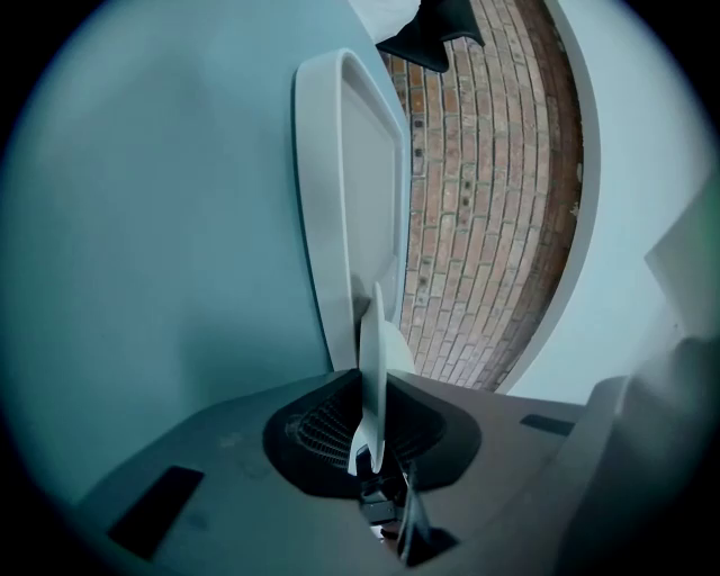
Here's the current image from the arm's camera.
**Question:** How far away from the viewer does the tray at x=350, y=192 sit? Give it in cm.
**Answer:** 12.9

**Question:** Now determine: the spot at x=504, y=281 or the spot at x=338, y=345, which is farther from the camera?
**Answer:** spot at x=504, y=281

**Question:** If you measured from the camera, would the spot at x=431, y=227 or the spot at x=279, y=159 be closer?
**Answer:** spot at x=279, y=159

**Question:** depth of the spot at x=478, y=146
Give it in cm.
**Answer:** 42.2

**Question:** Of the spot at x=385, y=146 and the spot at x=468, y=349, which one is farther from the camera?
**Answer:** spot at x=468, y=349

**Question:** how far is it the tray at x=350, y=192 to the spot at x=504, y=281
Give it in cm.
**Answer:** 76.5

**Question:** If I drew a straight line from the spot at x=468, y=349 to the spot at x=478, y=146, how long would it be? Give it in cm.
**Answer:** 91.7

